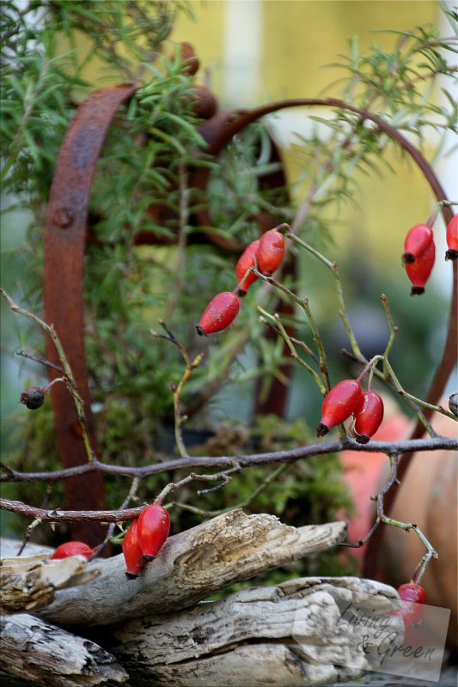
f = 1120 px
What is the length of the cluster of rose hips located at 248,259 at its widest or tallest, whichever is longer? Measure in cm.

Approximately 4.1 centimetres.

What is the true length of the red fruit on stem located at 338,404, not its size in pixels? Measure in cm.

I'd guess 1.9 centimetres.

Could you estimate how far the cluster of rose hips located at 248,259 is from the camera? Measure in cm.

Estimated at 35.4 centimetres.

